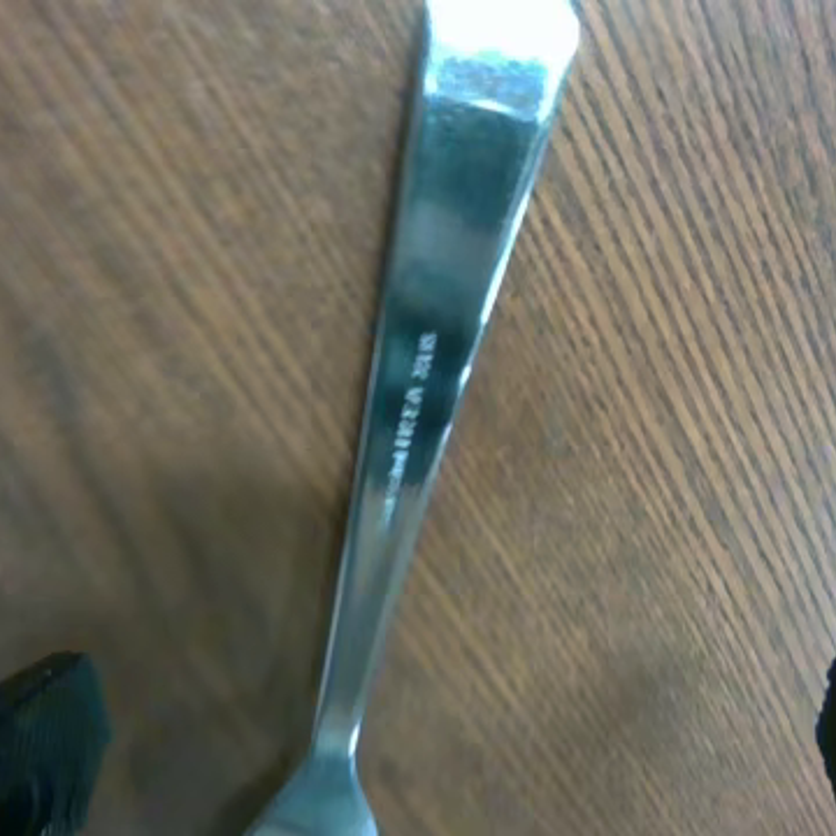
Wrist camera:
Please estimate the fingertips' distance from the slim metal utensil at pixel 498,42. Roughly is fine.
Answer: roughly 0.08 m
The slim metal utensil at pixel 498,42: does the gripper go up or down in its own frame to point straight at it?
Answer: up
